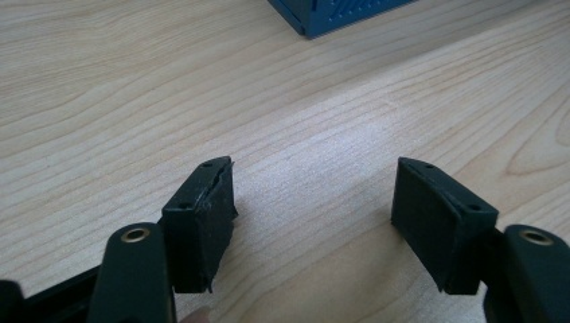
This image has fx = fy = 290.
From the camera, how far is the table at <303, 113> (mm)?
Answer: 132 mm
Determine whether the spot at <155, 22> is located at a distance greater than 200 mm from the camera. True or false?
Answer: false
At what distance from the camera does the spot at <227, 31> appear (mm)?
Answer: 161 mm
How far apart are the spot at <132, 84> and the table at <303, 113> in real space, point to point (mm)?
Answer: 85 mm
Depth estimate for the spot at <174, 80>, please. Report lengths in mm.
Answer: 143 mm
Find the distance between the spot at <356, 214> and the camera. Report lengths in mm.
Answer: 108 mm
